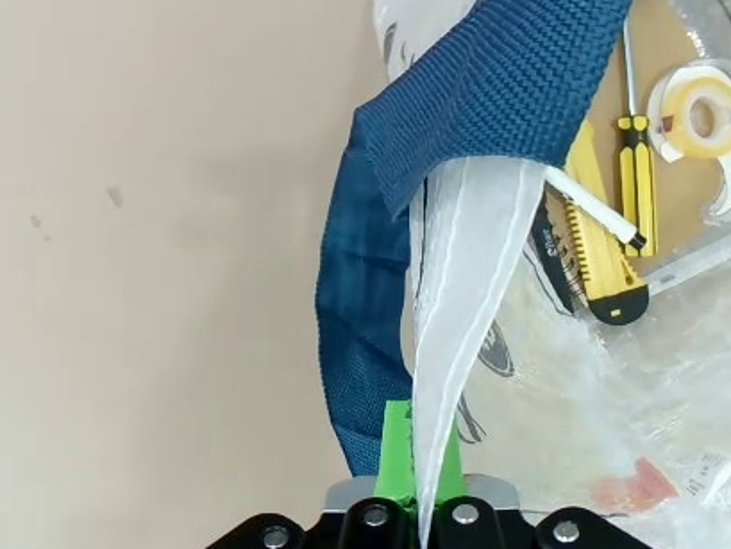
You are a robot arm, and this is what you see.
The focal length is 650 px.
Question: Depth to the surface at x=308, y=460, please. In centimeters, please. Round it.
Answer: 39 centimetres.

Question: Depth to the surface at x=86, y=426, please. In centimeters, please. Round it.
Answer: 39 centimetres.

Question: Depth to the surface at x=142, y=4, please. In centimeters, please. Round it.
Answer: 35 centimetres.

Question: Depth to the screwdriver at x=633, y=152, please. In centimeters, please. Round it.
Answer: 32 centimetres.

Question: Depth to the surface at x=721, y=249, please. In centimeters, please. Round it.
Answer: 33 centimetres.

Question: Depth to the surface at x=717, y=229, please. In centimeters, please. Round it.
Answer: 33 centimetres.

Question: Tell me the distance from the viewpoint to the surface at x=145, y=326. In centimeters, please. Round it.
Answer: 38 centimetres.

